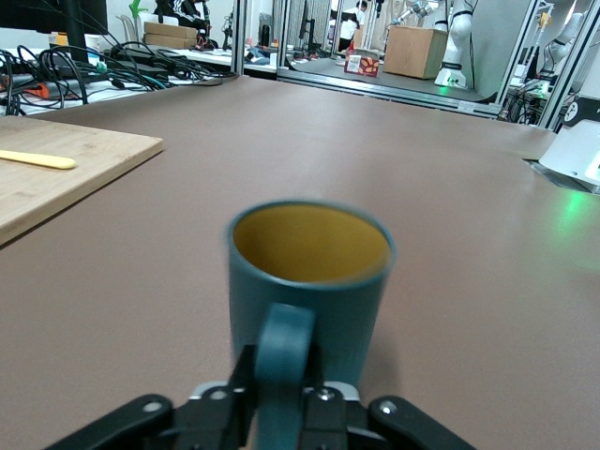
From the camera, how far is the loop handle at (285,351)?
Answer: around 129 millimeters
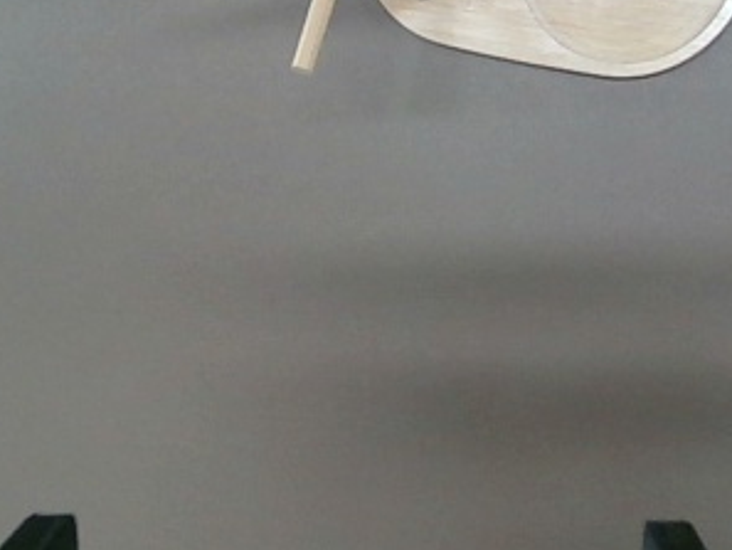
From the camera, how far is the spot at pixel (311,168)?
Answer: around 573 millimeters
